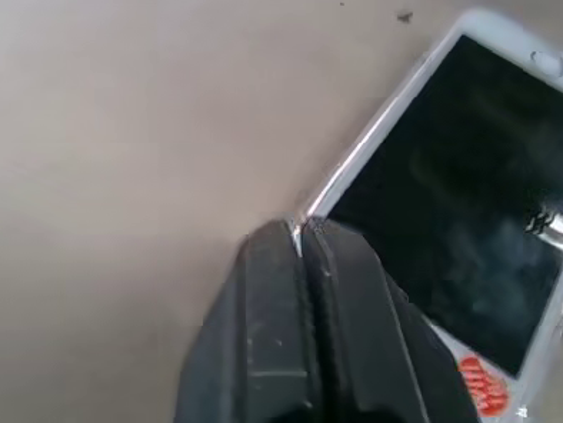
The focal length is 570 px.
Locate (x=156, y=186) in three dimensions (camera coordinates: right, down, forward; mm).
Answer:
(-30, -6, 132)

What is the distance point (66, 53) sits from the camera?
0.492ft

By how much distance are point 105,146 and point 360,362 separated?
0.096 meters

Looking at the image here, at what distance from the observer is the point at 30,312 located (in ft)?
0.355

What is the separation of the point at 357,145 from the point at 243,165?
0.030 meters

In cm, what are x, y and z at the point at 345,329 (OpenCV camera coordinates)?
(0.7, 1.3, 6.4)

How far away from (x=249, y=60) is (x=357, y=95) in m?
0.033

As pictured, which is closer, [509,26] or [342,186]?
[342,186]

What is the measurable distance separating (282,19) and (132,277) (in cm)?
9.9

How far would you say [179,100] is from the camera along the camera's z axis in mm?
149

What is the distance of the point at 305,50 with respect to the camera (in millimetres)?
170

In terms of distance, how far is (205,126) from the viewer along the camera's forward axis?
145 mm

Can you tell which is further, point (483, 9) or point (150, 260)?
point (483, 9)

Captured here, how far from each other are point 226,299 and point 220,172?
71 millimetres

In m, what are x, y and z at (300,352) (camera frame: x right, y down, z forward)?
(0.002, 0.015, 0.062)

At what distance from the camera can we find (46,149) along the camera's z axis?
0.131m

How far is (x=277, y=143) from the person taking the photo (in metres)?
0.147

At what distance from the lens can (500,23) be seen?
18.3 cm

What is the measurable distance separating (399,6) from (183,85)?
0.279 feet

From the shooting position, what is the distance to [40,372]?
10.2 centimetres

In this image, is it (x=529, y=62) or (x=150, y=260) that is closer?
(x=150, y=260)
